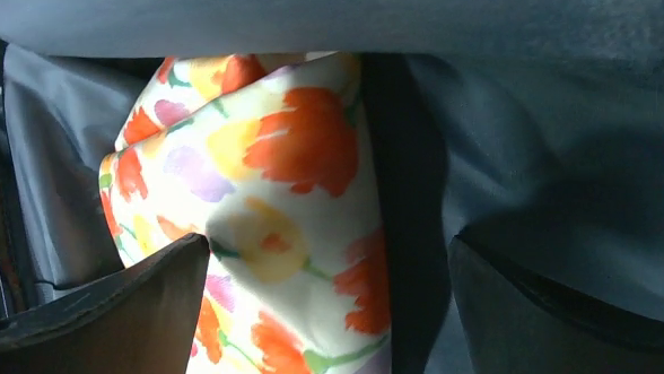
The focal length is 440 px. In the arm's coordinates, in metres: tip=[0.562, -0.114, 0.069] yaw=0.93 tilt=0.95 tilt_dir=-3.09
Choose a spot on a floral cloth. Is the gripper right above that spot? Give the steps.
Floral cloth: pixel (293, 208)
Going straight down, the gripper lands at: (326, 246)
Offset right in the picture ≈ 0.009 m (as if seen from straight overhead; perspective puts the point's pixel left of the landing spot)
Offset up in the picture ≈ 0.018 m
Picture right, in the arm's axes = (cos(yaw), sin(yaw)) = (cos(0.93), sin(0.93)) = (0.598, 0.802)
Picture up, in the arm's axes = (-sin(yaw), cos(yaw)) = (-0.802, 0.598)
Move = offset right · picture right + offset up · picture up = 0.009 · (0.598, 0.802) + 0.018 · (-0.802, 0.598) = (-0.009, 0.018) m
Target = tip + move = (0.562, -0.114) + (-0.009, 0.018) = (0.553, -0.096) m
Length of the move = √((-0.009)² + 0.018²) = 0.02012 m
Lined up (within 0.02 m)? 0.02012 ≥ 0.02, so no
